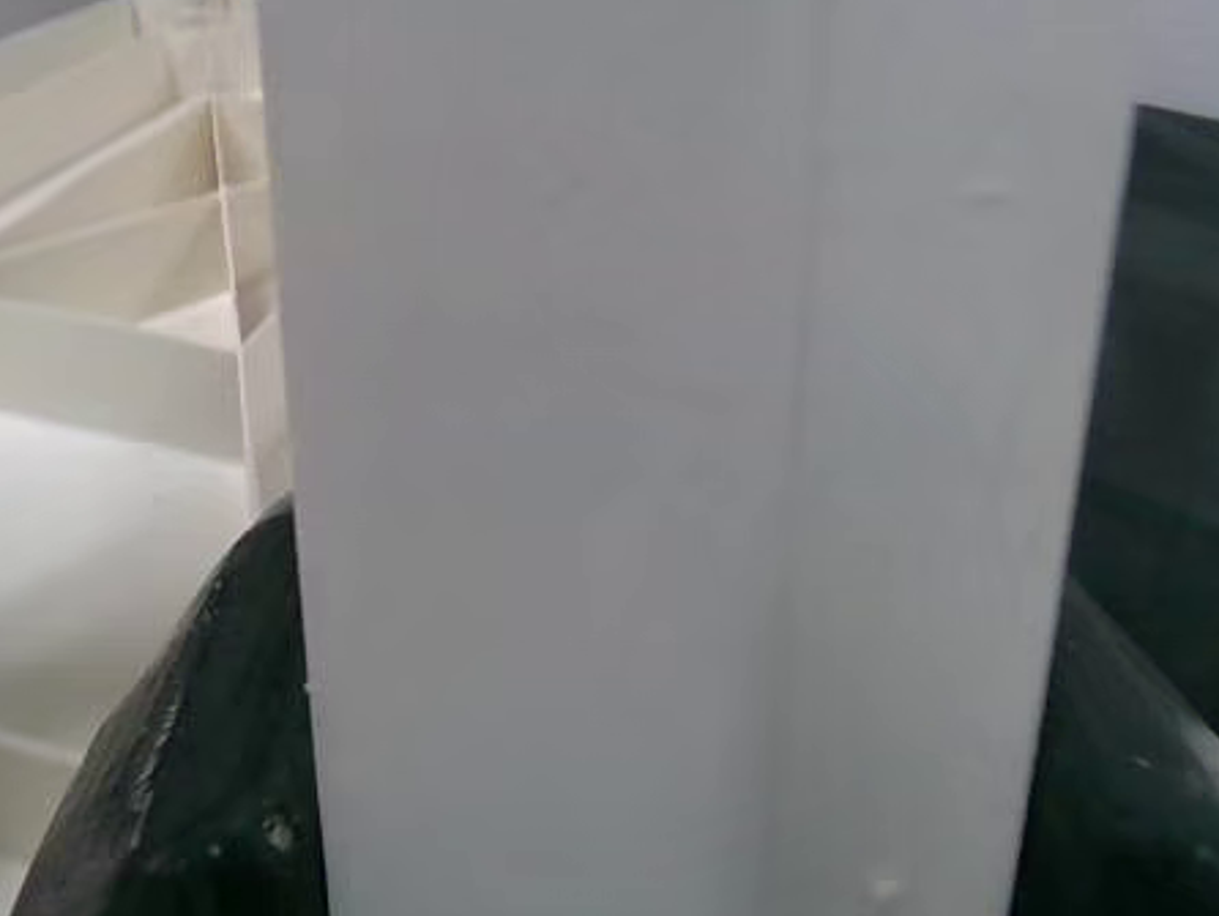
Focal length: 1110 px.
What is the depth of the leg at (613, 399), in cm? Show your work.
True span ≈ 4.0 cm
Edge pixels: (293, 399), (1089, 399)
Span in the image = 1089 − 293 = 796 px
Depth = focal length × true span ÷ span in the image = 1110 × 4.0 ÷ 796 = 5.6 cm
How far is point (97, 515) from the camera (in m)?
0.278
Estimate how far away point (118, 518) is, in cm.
27.9
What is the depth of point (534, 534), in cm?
5.5
